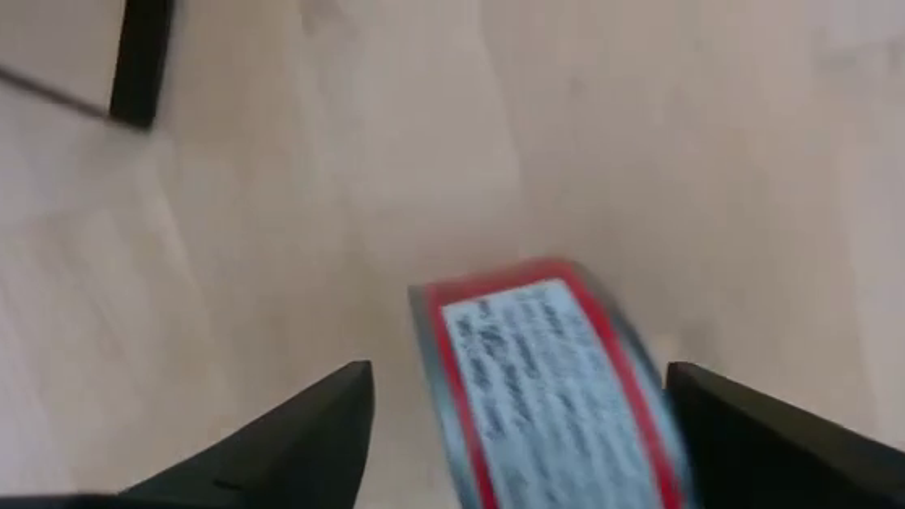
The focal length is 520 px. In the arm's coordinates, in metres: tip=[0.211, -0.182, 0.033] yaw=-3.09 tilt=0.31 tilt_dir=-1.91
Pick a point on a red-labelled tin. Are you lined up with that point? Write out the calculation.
Red-labelled tin: at (561, 417)
Going straight down, the gripper lands at: (521, 383)
Gap right in the image ≈ -0.001 m
Gap up in the image ≈ 0.003 m
Image right, in the arm's axes = (cos(yaw), sin(yaw)) = (cos(-3.09), sin(-3.09)) = (-0.999, -0.052)
Image up, in the arm's axes = (-sin(yaw), cos(yaw)) = (0.052, -0.999)
Move = gap right × image right + gap up × image up = -0.001 × (-0.999, -0.052) + 0.003 × (0.052, -0.999) = (0.001, -0.003) m
New position = tip + move = (0.211, -0.182) + (0.001, -0.003) = (0.212, -0.185) m
Distance to move = √(0.001² + (-0.003)²) = 0.003 m
Lined up (within 0.02 m)? 0.003 < 0.02, so yes
